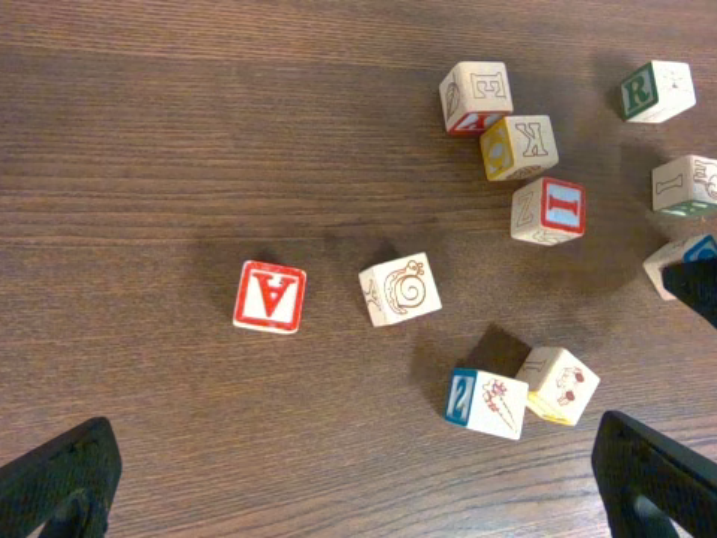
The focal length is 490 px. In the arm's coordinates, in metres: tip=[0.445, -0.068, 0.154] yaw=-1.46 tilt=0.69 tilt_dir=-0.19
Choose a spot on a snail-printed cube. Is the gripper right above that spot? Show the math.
Snail-printed cube: at (399, 290)
Spot straight below the gripper: (280, 393)
Error right in the image: about 0.054 m
Error up in the image: about 0.052 m
Image right, in the arm's axes = (cos(yaw), sin(yaw)) = (cos(-1.46), sin(-1.46)) = (0.111, -0.994)
Image up, in the arm's axes = (-sin(yaw), cos(yaw)) = (0.994, 0.111)
Move = error right * image right + error up * image up = 0.054 * (0.111, -0.994) + 0.052 * (0.994, 0.111) = (0.058, -0.048) m
New position = tip + move = (0.445, -0.068) + (0.058, -0.048) = (0.503, -0.116) m
Length of the move = sqrt(0.058^2 + (-0.048)^2) = 0.075 m
Lined up (within 0.02 m)? 0.075 >= 0.02, so no
